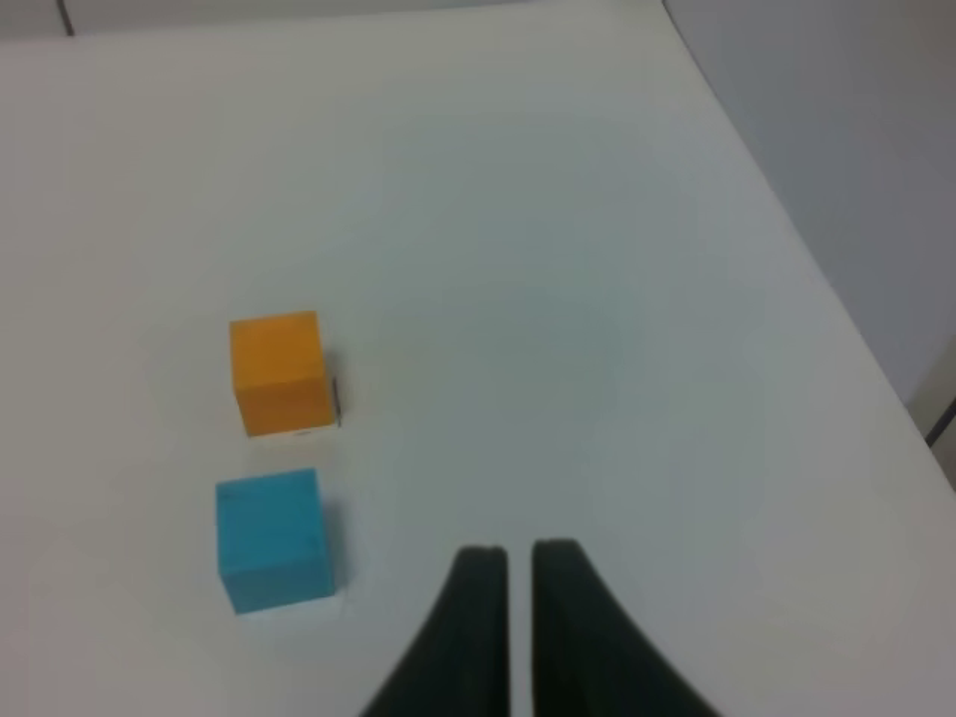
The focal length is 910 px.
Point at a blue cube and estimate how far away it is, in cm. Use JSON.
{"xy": [274, 551], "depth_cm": 35.8}
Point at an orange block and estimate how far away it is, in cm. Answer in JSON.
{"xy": [280, 384], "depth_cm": 41.0}
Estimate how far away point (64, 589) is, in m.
0.385
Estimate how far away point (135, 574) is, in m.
0.390
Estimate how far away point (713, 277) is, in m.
0.520
